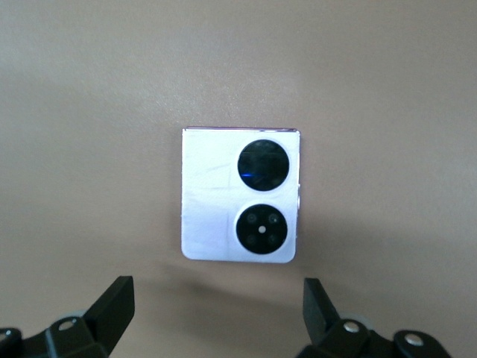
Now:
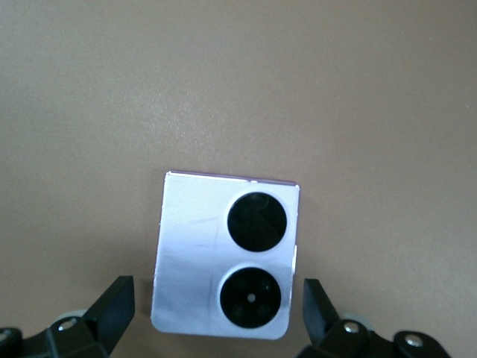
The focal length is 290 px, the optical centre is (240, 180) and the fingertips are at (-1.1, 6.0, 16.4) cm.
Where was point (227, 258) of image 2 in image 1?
[240, 198]
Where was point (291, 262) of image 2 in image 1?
[295, 198]
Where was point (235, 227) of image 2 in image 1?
[245, 171]
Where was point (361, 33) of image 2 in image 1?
out of view
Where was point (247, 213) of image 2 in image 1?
[254, 159]
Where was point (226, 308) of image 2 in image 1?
[241, 238]
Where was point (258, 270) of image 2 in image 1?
[266, 206]
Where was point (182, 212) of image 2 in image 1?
[199, 162]
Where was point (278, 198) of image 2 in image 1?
[280, 143]
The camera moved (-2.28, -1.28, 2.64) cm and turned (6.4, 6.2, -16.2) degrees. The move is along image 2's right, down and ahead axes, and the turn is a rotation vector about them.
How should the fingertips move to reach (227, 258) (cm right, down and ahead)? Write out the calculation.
Same point in image 1: (240, 198)
Lens distortion: small
Corrected for the turn = (240, 198) rotated by (-6.4, -6.2, 16.2) degrees = (199, 226)
Parallax in y = 226 − 258 = -32 px
Pixels from centre = 226 − 180 = 46 px
Depth = (focal length × move down − pixels from centre × move ahead) / parallax = (290 × (-1.28) − 46 × 2.64) / (-32) = (-371.2 − 121.44) / (-32) = -492.64 / (-32) = 15.4 cm
Right of the camera = (x − centre x) × depth / focal length = (227 − 240) × 15.4 / 290 = -0.7 cm
Down from the camera = (y − centre y) × depth / focal length = (258 − 180) × 15.4 / 290 = 4.1 cm
From the fingertips = (right, down, depth) − fingertips = (-0.7, 4.1, 15.4) − (-1.1, 6.0, 16.4) = (0.4, -1.9, -1.0) cm
Would closing now pinch that exact spot? no
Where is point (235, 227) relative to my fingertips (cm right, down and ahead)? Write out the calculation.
Same point in image 1: (245, 171)
Lens distortion: small
Corrected for the turn = (245, 171) rotated by (-6.4, -6.2, 16.2) degrees = (212, 200)
Parallax in y = 200 − 227 = -27 px
Pixels from centre = 200 − 180 = 20 px
Depth = (focal length × move down − pixels from centre × move ahead) / parallax = (290 × (-1.28) − 20 × 2.64) / (-27) = (-371.2 − 52.8) / (-27) = -424 / (-27) = 15.7 cm
Right of the camera = (x − centre x) × depth / focal length = (235 − 240) × 15.7 / 290 = -0.3 cm
Down from the camera = (y − centre y) × depth / focal length = (227 − 180) × 15.7 / 290 = 2.5 cm
From the fingertips = (right, down, depth) − fingertips = (-0.3, 2.5, 15.7) − (-1.1, 6.0, 16.4) = (0.8, -3.5, -0.7) cm
Would closing now pinch that exact spot? no
